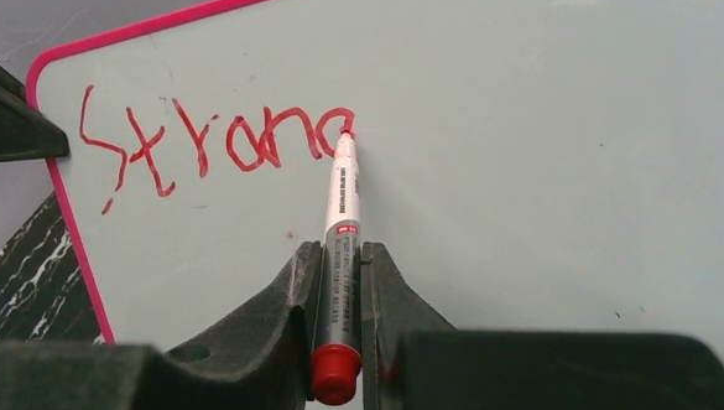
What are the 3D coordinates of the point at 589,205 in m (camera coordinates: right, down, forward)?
(0.085, 0.000, 0.199)

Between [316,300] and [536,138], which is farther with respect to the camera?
[536,138]

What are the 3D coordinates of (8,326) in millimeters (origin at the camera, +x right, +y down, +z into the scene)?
(-348, 119, 530)

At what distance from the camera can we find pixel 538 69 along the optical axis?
0.626 ft

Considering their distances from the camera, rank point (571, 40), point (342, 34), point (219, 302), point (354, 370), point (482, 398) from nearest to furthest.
1. point (482, 398)
2. point (354, 370)
3. point (571, 40)
4. point (342, 34)
5. point (219, 302)

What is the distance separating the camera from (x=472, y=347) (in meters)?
0.035

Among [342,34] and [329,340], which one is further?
[342,34]

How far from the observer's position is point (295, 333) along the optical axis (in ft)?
0.296

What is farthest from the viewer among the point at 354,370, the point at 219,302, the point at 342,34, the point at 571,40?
the point at 219,302

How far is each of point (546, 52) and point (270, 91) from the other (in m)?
0.112

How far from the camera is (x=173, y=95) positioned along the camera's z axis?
244mm

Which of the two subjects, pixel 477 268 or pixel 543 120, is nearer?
pixel 543 120

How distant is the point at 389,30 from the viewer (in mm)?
205

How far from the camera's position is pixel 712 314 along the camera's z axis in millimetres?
196

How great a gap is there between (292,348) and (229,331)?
0.41 inches

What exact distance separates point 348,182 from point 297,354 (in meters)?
0.089

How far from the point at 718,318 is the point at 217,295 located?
214 mm

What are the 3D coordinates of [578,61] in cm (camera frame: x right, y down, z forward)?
(7.6, -5.1, 18.6)

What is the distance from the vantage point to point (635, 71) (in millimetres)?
181

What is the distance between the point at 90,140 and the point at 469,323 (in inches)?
7.94

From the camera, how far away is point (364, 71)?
0.212 meters

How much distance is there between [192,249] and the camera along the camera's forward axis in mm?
263

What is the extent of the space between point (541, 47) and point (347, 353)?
13.6 centimetres
